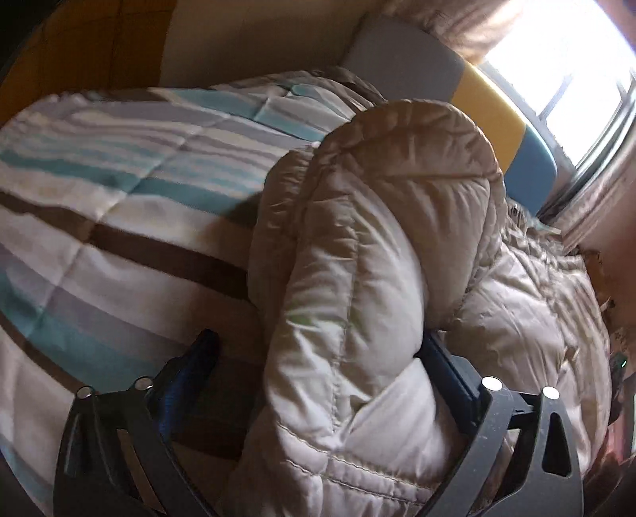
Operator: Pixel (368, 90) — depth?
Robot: 59.6 cm
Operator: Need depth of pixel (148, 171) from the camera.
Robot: 14.7 cm
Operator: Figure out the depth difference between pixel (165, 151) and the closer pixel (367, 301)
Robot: 9.0 cm
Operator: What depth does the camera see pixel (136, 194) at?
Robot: 13.2 cm
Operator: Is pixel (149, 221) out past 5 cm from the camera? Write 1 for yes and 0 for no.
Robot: 1
